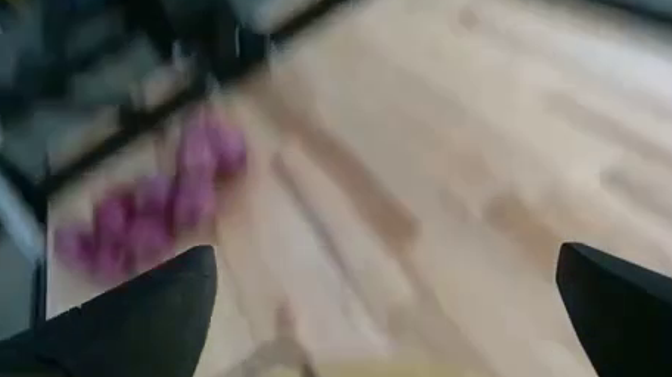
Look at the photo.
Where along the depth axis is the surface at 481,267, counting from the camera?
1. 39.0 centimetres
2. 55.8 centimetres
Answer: 1
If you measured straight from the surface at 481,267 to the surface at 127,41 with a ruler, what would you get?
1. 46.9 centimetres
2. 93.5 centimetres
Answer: 2
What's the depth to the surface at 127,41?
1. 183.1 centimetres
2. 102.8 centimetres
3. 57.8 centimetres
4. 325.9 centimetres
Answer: 2
